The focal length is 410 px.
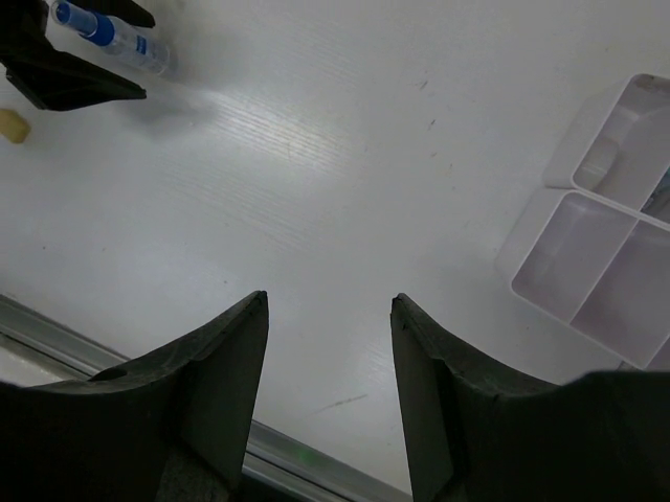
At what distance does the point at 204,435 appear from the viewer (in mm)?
85

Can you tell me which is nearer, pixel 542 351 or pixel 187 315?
pixel 542 351

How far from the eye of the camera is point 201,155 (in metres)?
0.425

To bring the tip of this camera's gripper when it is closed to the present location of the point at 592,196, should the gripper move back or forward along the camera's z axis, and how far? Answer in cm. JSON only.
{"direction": "forward", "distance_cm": 15.8}

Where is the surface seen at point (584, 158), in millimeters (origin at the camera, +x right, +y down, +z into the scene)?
(198, -74, 335)

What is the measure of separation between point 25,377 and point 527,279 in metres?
0.585

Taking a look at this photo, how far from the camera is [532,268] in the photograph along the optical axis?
0.392m

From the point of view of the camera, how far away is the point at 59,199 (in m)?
0.456

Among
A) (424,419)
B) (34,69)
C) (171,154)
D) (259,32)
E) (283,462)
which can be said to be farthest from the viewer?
(283,462)

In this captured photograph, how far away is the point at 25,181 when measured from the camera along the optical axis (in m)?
0.458

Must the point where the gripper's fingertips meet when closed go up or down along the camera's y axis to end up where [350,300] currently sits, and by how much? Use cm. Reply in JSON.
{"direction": "down", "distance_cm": 3.6}

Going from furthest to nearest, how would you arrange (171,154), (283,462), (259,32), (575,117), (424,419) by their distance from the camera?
(283,462) → (171,154) → (259,32) → (575,117) → (424,419)

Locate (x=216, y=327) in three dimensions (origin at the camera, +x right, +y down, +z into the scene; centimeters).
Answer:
(-3.3, 2.1, 10.7)

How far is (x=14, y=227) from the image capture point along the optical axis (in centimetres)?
47.0

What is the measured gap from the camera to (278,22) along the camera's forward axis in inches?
15.48

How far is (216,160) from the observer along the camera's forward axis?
42.4 cm

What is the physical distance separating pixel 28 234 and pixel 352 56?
1.361 ft

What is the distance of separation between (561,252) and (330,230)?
8.73 inches

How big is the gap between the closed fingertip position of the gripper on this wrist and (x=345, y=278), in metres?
0.275

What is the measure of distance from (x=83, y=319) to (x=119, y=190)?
16.2cm

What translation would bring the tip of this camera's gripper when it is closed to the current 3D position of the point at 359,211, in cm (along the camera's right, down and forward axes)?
(2.1, -5.5, 26.2)

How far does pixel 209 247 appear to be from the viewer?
44.0 cm

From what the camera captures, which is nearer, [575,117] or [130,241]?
[575,117]

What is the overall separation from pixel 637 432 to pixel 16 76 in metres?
0.410

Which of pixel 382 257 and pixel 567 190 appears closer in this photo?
pixel 567 190

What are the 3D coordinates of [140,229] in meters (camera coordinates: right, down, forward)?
(-0.223, -0.020, 0.448)

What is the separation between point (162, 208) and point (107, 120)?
110 mm
